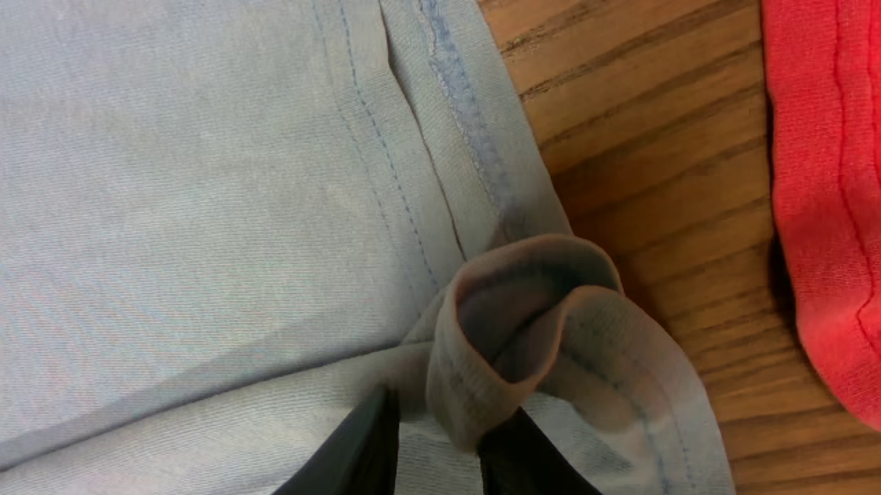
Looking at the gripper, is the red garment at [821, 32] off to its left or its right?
right
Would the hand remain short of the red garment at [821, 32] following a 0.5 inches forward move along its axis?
yes
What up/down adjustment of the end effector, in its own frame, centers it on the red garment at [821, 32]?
2.9 inches up
